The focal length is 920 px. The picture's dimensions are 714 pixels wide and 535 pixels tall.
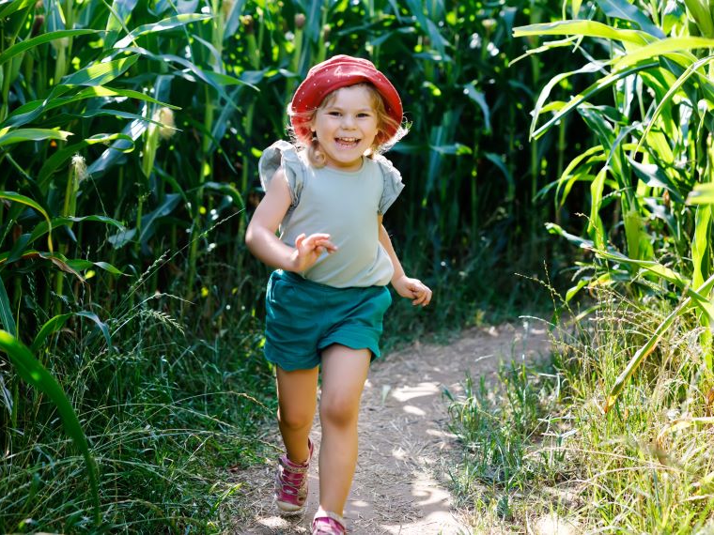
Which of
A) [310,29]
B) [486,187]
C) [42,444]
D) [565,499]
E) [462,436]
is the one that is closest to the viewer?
[42,444]

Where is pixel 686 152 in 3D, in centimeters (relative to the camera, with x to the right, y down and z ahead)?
(114, -40, 317)

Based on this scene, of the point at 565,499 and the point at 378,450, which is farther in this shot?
the point at 378,450

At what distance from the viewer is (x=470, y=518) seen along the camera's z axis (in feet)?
8.13

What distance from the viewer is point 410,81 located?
15.5 feet

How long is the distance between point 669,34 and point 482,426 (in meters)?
1.38

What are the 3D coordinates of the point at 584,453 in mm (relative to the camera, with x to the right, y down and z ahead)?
(647, 530, 2602)

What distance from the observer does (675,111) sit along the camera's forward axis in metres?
3.06

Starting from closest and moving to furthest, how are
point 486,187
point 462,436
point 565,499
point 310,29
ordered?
point 565,499
point 462,436
point 310,29
point 486,187

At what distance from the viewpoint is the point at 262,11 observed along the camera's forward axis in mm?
4186

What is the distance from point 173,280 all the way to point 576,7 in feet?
6.07

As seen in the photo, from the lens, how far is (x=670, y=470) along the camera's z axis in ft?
7.15

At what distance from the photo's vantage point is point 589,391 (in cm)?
285

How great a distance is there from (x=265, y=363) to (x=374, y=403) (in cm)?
46

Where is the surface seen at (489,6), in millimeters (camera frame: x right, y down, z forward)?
(651, -1281, 4485)

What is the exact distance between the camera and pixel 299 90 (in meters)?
2.50

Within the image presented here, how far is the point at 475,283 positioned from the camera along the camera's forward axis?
15.2 ft

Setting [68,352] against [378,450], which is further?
[378,450]

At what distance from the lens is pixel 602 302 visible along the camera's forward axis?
2.94 meters

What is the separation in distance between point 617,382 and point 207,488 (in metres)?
1.11

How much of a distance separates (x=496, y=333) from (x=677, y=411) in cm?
184

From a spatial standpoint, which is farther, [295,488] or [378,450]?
[378,450]

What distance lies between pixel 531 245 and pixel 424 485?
211cm
